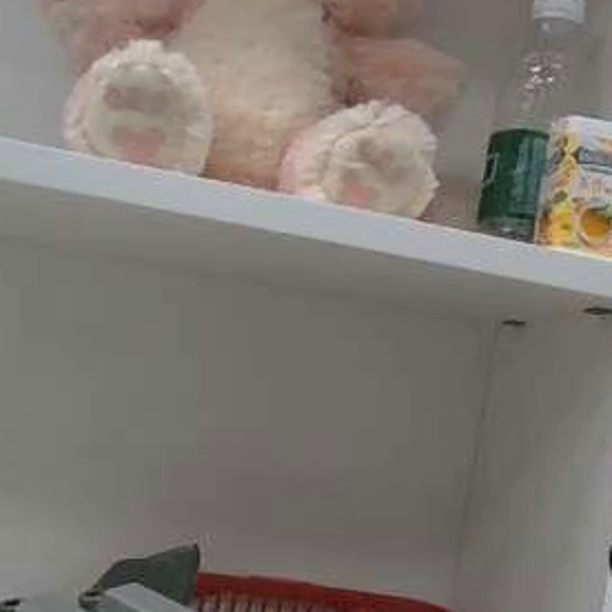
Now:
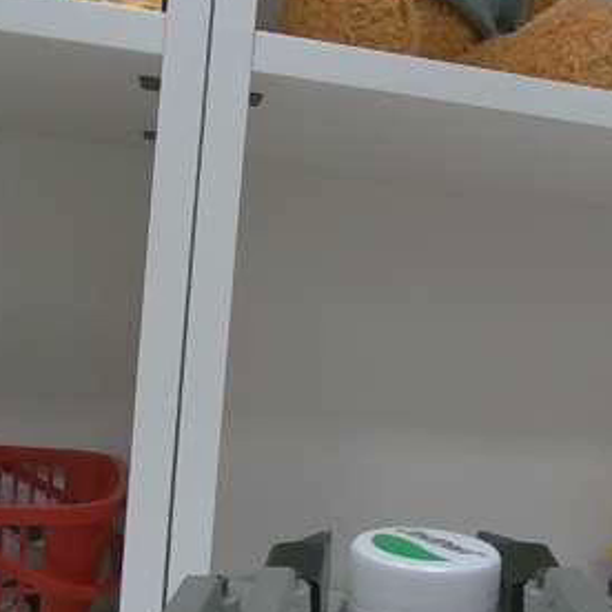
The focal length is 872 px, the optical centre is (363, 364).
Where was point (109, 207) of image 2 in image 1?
[449, 376]
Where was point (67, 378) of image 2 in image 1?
[399, 529]
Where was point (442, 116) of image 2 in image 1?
out of view
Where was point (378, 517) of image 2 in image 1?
out of view
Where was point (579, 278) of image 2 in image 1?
out of view
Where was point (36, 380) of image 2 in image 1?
[372, 529]
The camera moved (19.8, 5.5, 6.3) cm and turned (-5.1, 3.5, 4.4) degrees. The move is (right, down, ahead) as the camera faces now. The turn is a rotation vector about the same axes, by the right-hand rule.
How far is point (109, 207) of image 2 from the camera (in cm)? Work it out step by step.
Match in image 1: (449, 376)
Lens distortion: small
Corrected for the turn = (449, 376) rotated by (5.1, -3.5, -4.4) degrees = (393, 294)
Disparity in x = 393 − 109 = 284 px
Pixels from centre = 393 − 363 = 30 px
Depth = (focal length × move right − pixels from centre × move ahead) / disparity = (872 × 19.8 − 30 × 6.3) / 284 = (17265.6 − 189) / 284 = 17076.6 / 284 = 60.1 cm
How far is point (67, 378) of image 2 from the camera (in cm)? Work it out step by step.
Match in image 1: (399, 529)
Lens distortion: small
Corrected for the turn = (399, 529) rotated by (5.1, -3.5, -4.4) degrees = (355, 448)
Disparity in x = 355 − 67 = 288 px
Pixels from centre = 355 − 363 = -8 px
Depth = (focal length × move right − pixels from centre × move ahead) / disparity = (872 × 19.8 − (-8) × 6.3) / 288 = (17265.6 − (-50.4)) / 288 = 17316 / 288 = 60.1 cm
